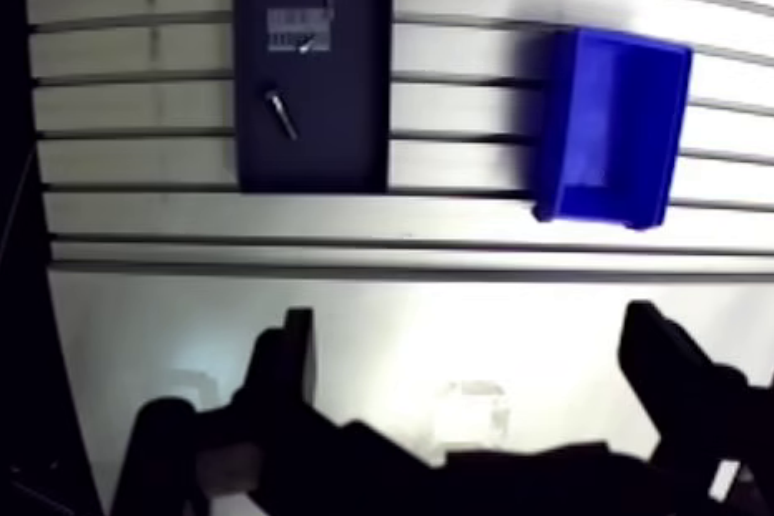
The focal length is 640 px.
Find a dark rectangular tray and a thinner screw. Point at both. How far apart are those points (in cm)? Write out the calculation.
Dark rectangular tray: at (313, 145), depth ≈ 53.6 cm
Thinner screw: at (316, 38), depth ≈ 50.1 cm
Gap across the image ≈ 8.4 cm
Depth gap = 53.6 − 50.1 = 3.5 cm
Total distance = √(gap across the image² + depth gap²) = √(8.4² + 3.5²) = 9.1 cm
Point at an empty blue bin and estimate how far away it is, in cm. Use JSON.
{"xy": [612, 125], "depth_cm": 53.2}
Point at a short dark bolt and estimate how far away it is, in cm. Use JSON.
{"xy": [278, 110], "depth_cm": 51.2}
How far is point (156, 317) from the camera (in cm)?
58.6
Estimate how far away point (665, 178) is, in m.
0.480
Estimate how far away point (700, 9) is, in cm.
49.2
